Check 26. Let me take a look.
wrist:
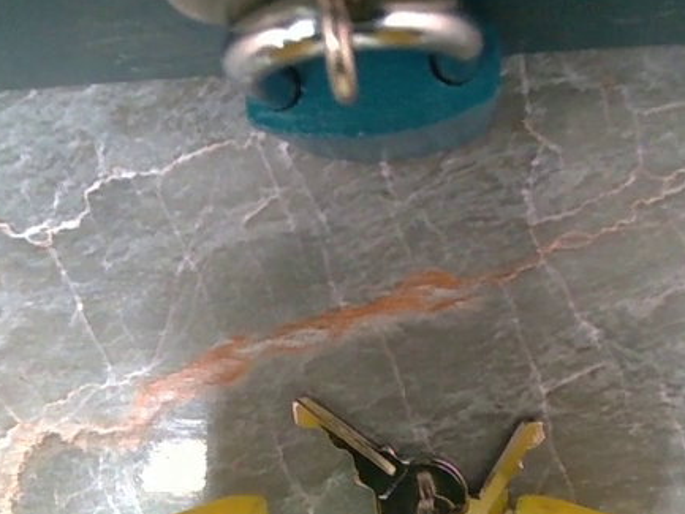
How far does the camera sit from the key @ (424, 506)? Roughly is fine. about 90 millimeters
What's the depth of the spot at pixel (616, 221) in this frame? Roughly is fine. about 81 millimeters
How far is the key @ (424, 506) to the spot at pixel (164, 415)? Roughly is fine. about 42 millimeters
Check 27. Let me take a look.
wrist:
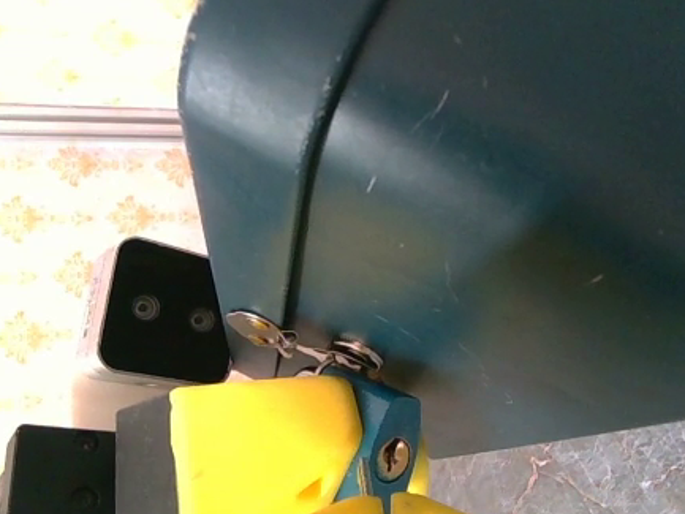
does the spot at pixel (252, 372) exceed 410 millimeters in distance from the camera no
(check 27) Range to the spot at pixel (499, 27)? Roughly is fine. about 63 millimeters
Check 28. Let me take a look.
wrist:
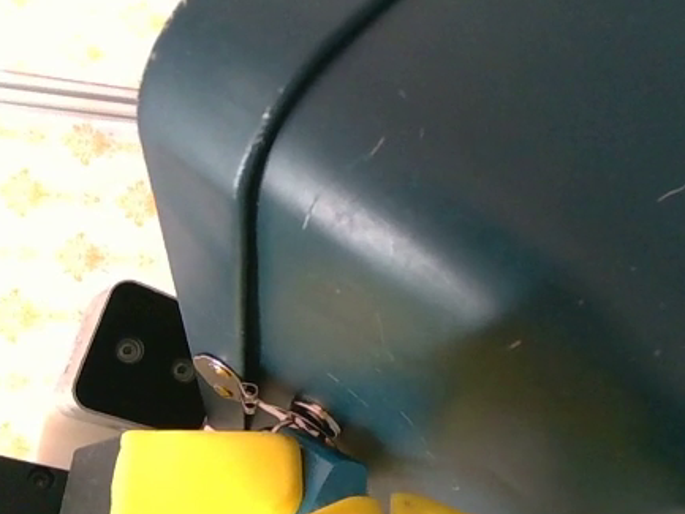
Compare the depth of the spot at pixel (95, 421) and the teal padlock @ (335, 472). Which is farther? the spot at pixel (95, 421)
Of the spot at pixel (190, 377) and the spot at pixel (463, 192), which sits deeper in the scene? the spot at pixel (190, 377)
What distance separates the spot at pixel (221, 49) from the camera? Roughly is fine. about 68 millimeters
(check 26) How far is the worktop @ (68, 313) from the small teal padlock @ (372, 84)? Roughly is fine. about 63 millimeters
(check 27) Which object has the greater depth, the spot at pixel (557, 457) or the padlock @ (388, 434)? the spot at pixel (557, 457)
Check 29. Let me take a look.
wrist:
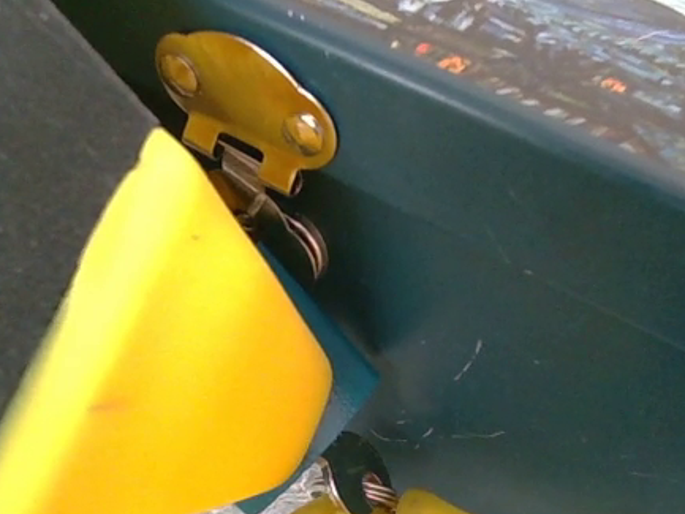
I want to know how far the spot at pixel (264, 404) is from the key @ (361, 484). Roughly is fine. about 39 millimeters
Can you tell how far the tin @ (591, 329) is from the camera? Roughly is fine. about 70 millimeters
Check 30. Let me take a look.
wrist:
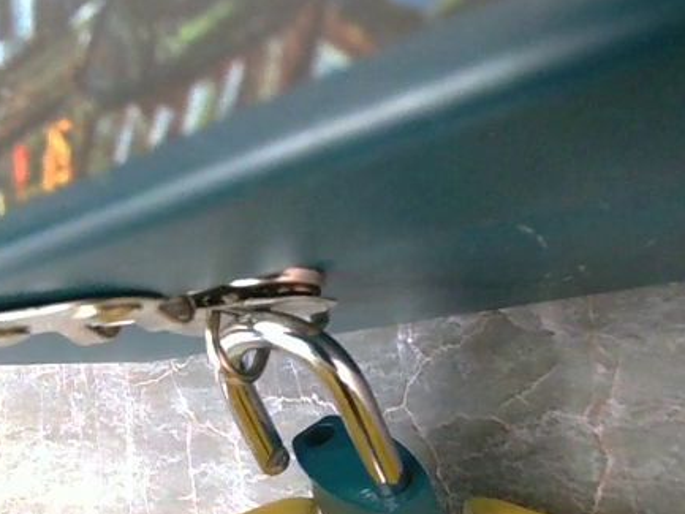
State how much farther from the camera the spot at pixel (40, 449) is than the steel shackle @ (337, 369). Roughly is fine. about 100 millimeters
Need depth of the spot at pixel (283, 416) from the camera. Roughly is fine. about 118 millimeters
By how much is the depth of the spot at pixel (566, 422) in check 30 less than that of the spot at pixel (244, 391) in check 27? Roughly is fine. 35 millimeters
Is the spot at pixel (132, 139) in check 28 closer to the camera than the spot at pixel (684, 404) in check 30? no
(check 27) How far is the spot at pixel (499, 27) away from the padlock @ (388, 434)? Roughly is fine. about 75 millimeters
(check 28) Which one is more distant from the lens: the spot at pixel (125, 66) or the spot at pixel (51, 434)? the spot at pixel (125, 66)
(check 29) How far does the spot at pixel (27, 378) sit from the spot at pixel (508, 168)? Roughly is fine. about 44 millimeters
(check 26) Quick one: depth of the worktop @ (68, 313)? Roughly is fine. about 96 millimeters
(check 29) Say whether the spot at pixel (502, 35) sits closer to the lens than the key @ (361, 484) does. yes
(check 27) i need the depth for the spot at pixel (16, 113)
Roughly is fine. about 767 millimeters
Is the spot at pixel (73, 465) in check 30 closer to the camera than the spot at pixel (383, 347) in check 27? no
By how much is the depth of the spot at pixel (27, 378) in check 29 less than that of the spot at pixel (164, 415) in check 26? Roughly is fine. 51 millimeters
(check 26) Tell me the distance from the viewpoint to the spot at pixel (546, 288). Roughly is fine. about 83 millimeters
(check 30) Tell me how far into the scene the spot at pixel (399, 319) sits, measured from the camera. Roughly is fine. about 98 millimeters
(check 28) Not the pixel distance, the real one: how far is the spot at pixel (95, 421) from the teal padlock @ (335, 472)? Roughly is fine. about 109 millimeters
